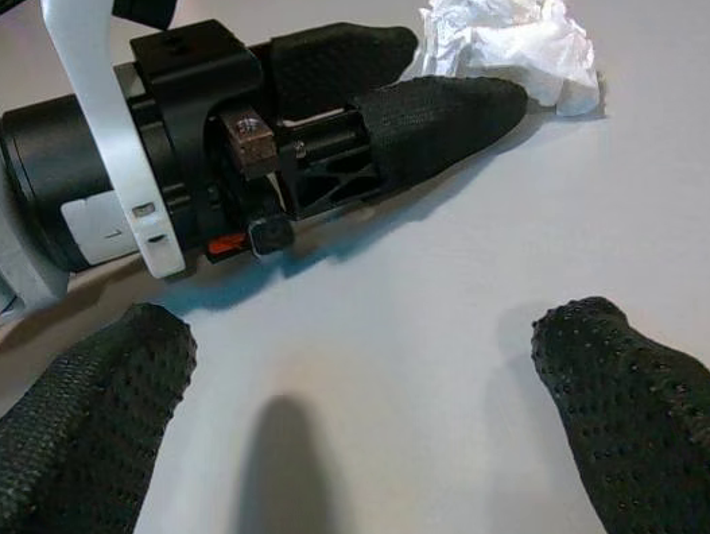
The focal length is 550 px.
<question>how far away is point 398,328 from the camera in this shot
[mm]</question>
<answer>about 132 mm</answer>
<question>how far away is point 641,212 from the camera in this shot
[mm]</question>
<answer>about 133 mm</answer>
<question>how far away is point 404,134 from the camera in this shot
[mm]</question>
<answer>about 149 mm</answer>
<question>how far away is point 508,105 from the camera in this shot
[mm]</question>
<answer>about 161 mm</answer>
<question>how far away is point 499,201 from the camera in this shot
[mm]</question>
<answer>about 150 mm</answer>
